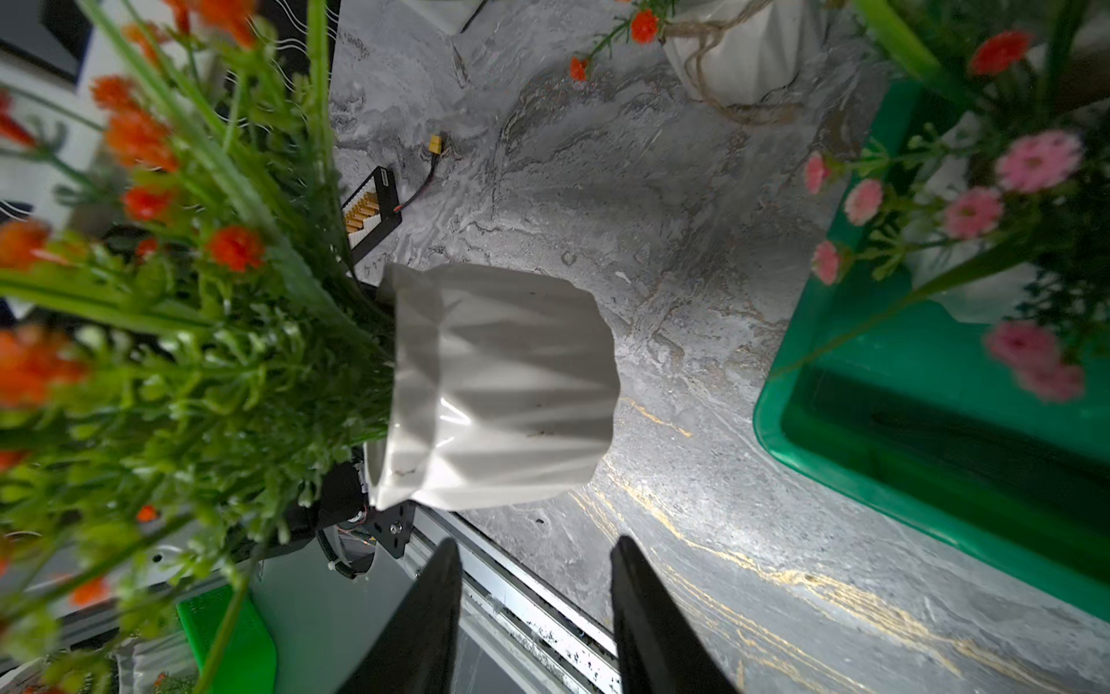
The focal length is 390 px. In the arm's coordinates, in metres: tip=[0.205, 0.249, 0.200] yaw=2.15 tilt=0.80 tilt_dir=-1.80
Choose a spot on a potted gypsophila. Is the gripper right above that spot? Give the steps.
Potted gypsophila: pixel (996, 225)
Where the gripper would land: (713, 448)
Error right in the image ≈ 0.090 m
Error up in the image ≈ 0.074 m
Image right, in the arm's axes = (cos(yaw), sin(yaw)) = (cos(2.15), sin(2.15)) = (-0.547, 0.837)
Image up, in the arm's axes = (-sin(yaw), cos(yaw)) = (-0.837, -0.547)
Move = error right × image right + error up × image up = 0.090 × (-0.547, 0.837) + 0.074 × (-0.837, -0.547) = (-0.111, 0.035) m
Goal = tip + move = (0.205, 0.249) + (-0.111, 0.035) = (0.094, 0.284) m
Length of the move = √((-0.111)² + 0.035²) = 0.116 m
Lined up (within 0.02 m)? 0.116 ≥ 0.02, so no
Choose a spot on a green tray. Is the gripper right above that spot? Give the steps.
Green tray: pixel (903, 420)
Where the gripper would land: (713, 448)
Error right in the image ≈ 0.091 m
Error up in the image ≈ 0.022 m
Image right, in the arm's axes = (cos(yaw), sin(yaw)) = (cos(2.15), sin(2.15)) = (-0.547, 0.837)
Image up, in the arm's axes = (-sin(yaw), cos(yaw)) = (-0.837, -0.547)
Move = error right × image right + error up × image up = 0.091 × (-0.547, 0.837) + 0.022 × (-0.837, -0.547) = (-0.068, 0.064) m
Goal = tip + move = (0.205, 0.249) + (-0.068, 0.064) = (0.137, 0.313) m
Length of the move = √((-0.068)² + 0.064²) = 0.093 m
Lined up (within 0.02 m)? 0.093 ≥ 0.02, so no
